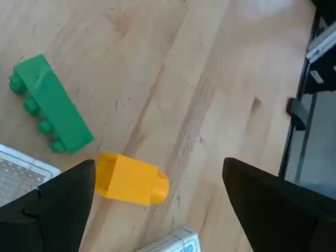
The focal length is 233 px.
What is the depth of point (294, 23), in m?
0.37
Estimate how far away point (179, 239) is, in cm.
20.8
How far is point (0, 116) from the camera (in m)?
0.16
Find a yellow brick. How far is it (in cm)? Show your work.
Pixel: (129, 180)
Edges: (127, 202), (136, 159)
Apparent size = sqrt((136 - 127)^2 + (202 - 159)^2) = 44 px
Physical size ≈ 3.1 cm
Depth = focal length * physical size / apparent size = 233 * 3.1 / 44 = 16.4 cm
